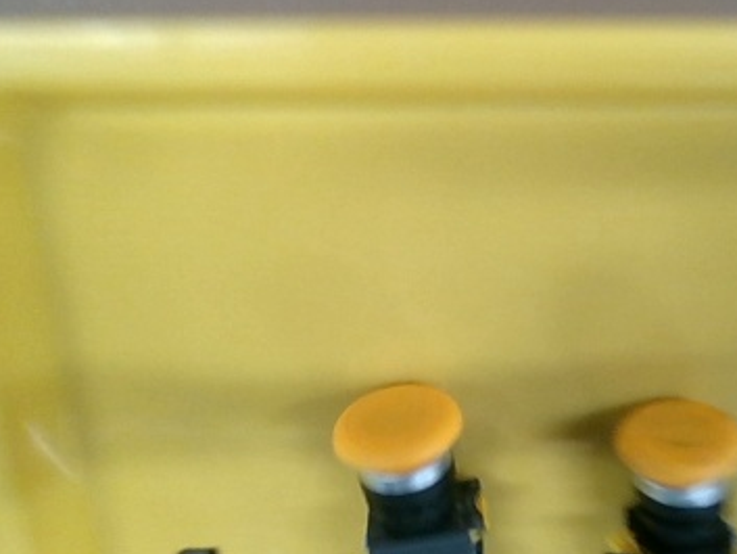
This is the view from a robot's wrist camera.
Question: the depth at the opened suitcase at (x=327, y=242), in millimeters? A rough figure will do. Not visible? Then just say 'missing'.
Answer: missing

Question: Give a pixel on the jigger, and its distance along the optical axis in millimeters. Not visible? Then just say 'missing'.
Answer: missing

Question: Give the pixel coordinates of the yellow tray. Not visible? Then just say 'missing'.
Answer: (x=489, y=205)

